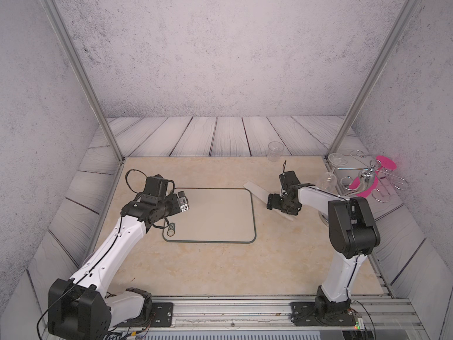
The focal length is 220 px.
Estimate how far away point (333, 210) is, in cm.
53.7
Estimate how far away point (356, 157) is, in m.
0.83
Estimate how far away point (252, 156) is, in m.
1.27
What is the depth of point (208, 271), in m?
0.84
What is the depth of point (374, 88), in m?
0.93
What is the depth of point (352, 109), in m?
1.03
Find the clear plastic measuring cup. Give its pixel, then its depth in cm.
(275, 148), 122.1 cm
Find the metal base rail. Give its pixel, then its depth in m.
(373, 312), 0.757 m
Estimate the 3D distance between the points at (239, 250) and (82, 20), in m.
1.03
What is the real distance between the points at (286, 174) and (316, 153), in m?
0.54
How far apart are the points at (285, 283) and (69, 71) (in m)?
1.15
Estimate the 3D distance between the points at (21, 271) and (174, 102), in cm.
81.6
